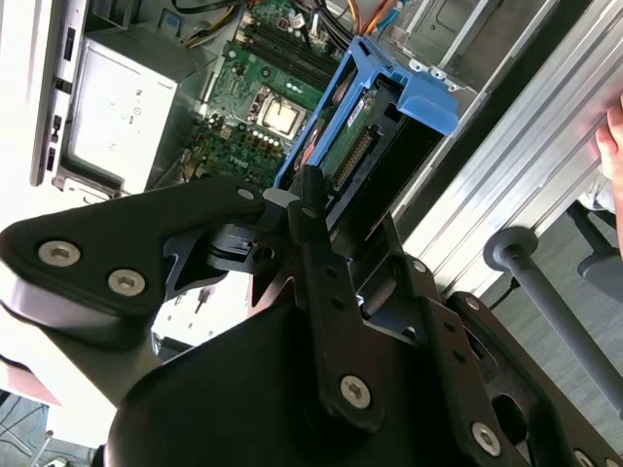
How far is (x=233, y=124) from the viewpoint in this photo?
49.2 centimetres

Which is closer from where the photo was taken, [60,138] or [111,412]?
[111,412]

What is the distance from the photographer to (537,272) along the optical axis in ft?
1.772

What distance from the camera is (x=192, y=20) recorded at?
0.438 meters

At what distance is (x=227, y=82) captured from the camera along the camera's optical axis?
0.466 metres

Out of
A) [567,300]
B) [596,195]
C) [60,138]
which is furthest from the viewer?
[567,300]

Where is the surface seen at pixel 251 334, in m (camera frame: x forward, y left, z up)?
(0.074, 0.011, -0.020)

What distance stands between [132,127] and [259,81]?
0.564 feet

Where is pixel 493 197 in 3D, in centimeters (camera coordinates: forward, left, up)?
(55.4, -26.4, 5.0)

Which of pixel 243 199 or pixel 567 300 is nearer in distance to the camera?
pixel 243 199

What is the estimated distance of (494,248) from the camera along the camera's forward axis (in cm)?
59.2

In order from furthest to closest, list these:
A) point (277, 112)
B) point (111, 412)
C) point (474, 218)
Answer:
1. point (474, 218)
2. point (277, 112)
3. point (111, 412)

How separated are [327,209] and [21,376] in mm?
92

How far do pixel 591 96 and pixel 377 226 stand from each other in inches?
19.83

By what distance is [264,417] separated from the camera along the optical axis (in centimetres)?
6.1

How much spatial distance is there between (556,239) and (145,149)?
5.555 ft

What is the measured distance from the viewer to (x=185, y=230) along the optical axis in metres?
0.088

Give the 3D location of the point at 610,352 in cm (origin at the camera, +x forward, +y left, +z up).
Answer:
(191.2, -150.8, -61.0)

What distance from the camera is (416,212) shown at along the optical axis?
1.231ft

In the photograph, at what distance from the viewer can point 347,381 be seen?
6.6cm

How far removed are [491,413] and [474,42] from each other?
0.469 meters

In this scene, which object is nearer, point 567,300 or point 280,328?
point 280,328
